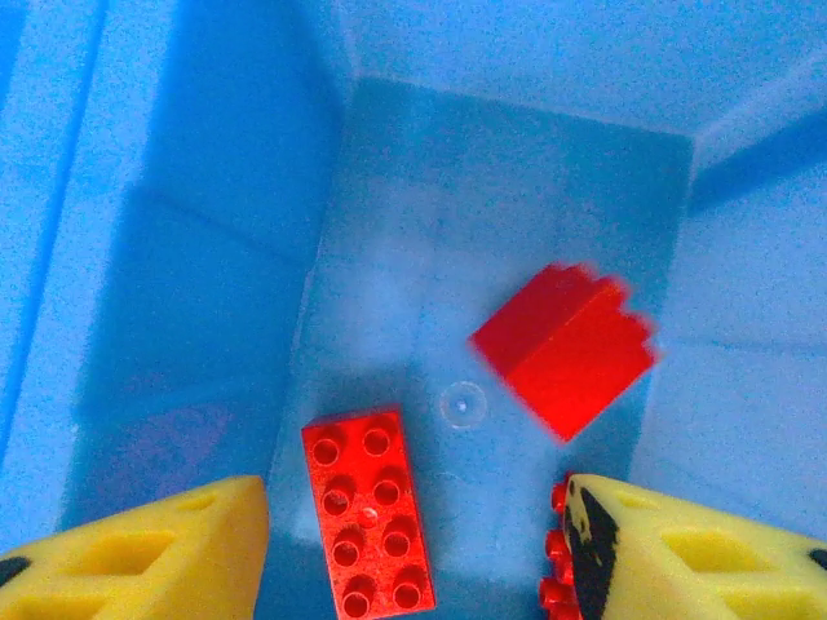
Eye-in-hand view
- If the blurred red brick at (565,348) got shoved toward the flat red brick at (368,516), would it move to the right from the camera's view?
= no
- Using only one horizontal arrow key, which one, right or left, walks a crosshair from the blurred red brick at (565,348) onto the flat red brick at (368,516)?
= left
